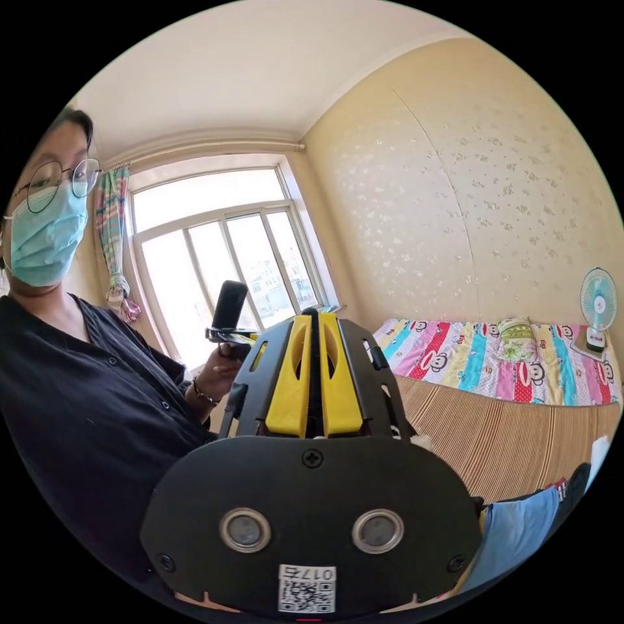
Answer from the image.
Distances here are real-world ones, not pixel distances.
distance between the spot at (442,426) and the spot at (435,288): 4 ft
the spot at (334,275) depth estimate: 7 ft
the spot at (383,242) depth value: 5 ft
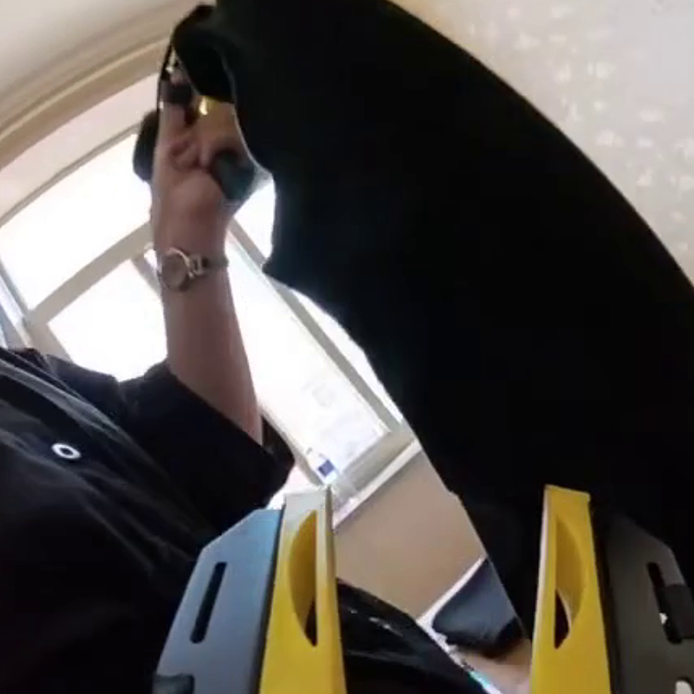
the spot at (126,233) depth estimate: 6 ft
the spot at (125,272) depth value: 6 ft
